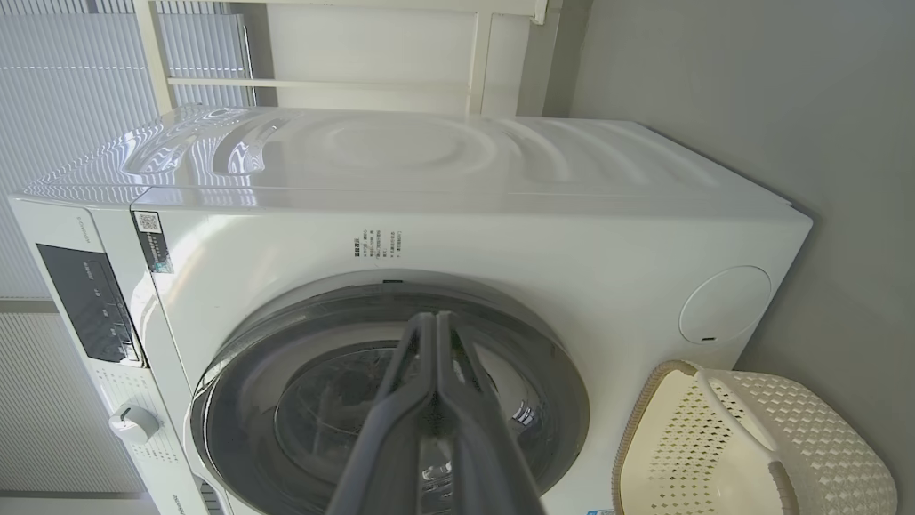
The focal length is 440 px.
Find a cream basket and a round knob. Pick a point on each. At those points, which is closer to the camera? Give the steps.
Cream basket: at (742, 479), depth ≈ 55.9 cm
Round knob: at (133, 423), depth ≈ 49.6 cm
Depths: 49.6 < 55.9
Closer: round knob
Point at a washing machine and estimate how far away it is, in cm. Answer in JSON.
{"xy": [476, 221], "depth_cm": 40.3}
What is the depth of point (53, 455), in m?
1.710
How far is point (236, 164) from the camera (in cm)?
45.7
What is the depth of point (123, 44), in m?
1.051
